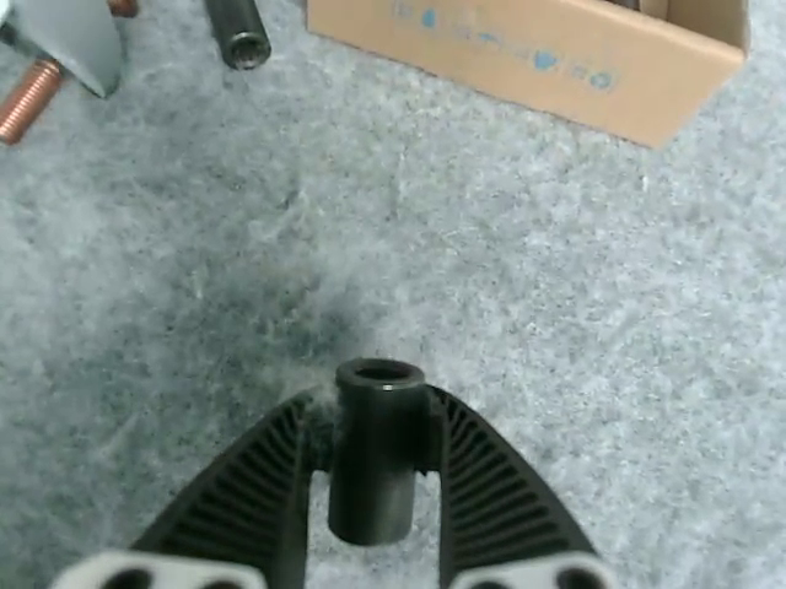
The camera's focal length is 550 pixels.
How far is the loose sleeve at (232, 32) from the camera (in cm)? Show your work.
Actual size ≈ 1.7 cm
Endpoints: (216, 38), (262, 23)
Apparent size = √((262 - 216)² + (38 - 23)²) = 48 px
Depth = focal length × actual size / apparent size = 550 × 1.7 / 48 = 19.5 cm
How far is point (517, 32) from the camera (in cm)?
19.9
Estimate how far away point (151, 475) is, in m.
0.157
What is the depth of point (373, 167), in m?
0.204
